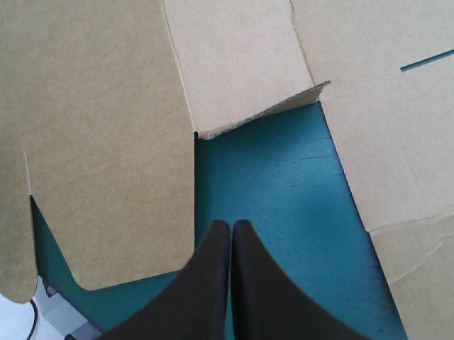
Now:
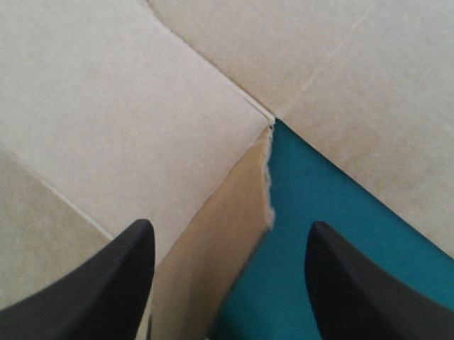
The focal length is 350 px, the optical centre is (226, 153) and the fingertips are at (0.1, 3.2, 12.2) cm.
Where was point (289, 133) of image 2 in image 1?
[320, 111]
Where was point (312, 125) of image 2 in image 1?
[335, 114]
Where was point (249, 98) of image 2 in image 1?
[311, 82]
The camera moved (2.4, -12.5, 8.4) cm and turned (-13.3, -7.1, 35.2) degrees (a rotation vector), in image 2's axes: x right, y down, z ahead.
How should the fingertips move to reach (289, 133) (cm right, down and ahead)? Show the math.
Same point in image 1: (320, 111)
Lens distortion: small
Without the rotation = (320, 111) rotated by (13.3, 7.1, -35.2) degrees = (302, -41)
Parallax in y = -41 − 133 = -174 px
Pixels from centre = -41 − 153 = -194 px
Depth = (focal length × move down − pixels from centre × move ahead) / parallax = (350 × (-12.5) − (-194) × 8.4) / (-174) = (-4375 − (-1629.6)) / (-174) = -2745.4 / (-174) = 15.8 cm
Right of the camera = (x − centre x) × depth / focal length = (289 − 226) × 15.8 / 350 = 2.8 cm
Down from the camera = (y − centre y) × depth / focal length = (133 − 153) × 15.8 / 350 = -0.9 cm
Offset = (right, down, depth) − fingertips = (2.8, -0.9, 15.8) − (0.1, 3.2, 12.2) = (2.7, -4.1, 3.6) cm
Would the fingertips close on that exact spot? no
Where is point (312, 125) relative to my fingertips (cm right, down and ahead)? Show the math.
Same point in image 1: (335, 114)
Lens distortion: small
Without the rotation = (335, 114) rotated by (13.3, 7.1, -35.2) degrees = (318, -49)
Parallax in y = -49 − 125 = -174 px
Pixels from centre = -49 − 153 = -202 px
Depth = (focal length × move down − pixels from centre × move ahead) / parallax = (350 × (-12.5) − (-202) × 8.4) / (-174) = (-4375 − (-1696.8)) / (-174) = -2678.2 / (-174) = 15.4 cm
Right of the camera = (x − centre x) × depth / focal length = (312 − 226) × 15.4 / 350 = 3.8 cm
Down from the camera = (y − centre y) × depth / focal length = (125 − 153) × 15.4 / 350 = -1.2 cm
Offset = (right, down, depth) − fingertips = (3.8, -1.2, 15.4) − (0.1, 3.2, 12.2) = (3.7, -4.4, 3.2) cm
Would the fingertips close on that exact spot? no
